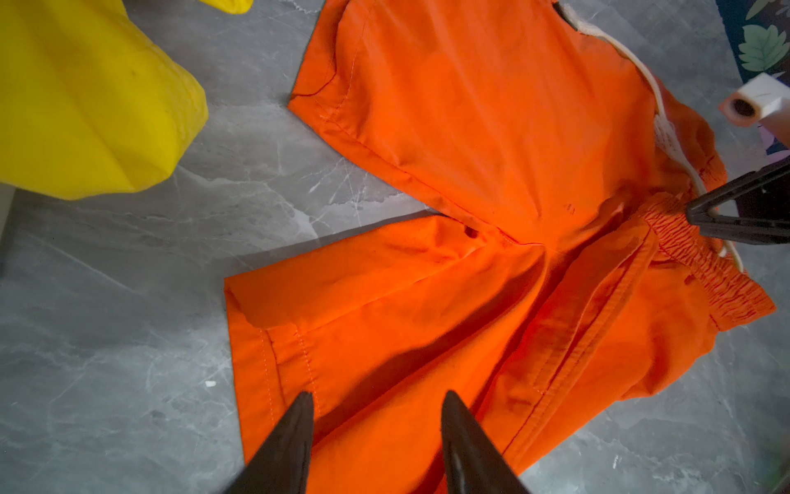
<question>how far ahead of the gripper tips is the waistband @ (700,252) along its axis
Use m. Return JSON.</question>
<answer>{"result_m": 0.175}</answer>
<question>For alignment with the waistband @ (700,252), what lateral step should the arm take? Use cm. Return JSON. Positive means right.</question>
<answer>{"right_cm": 31.9}</answer>
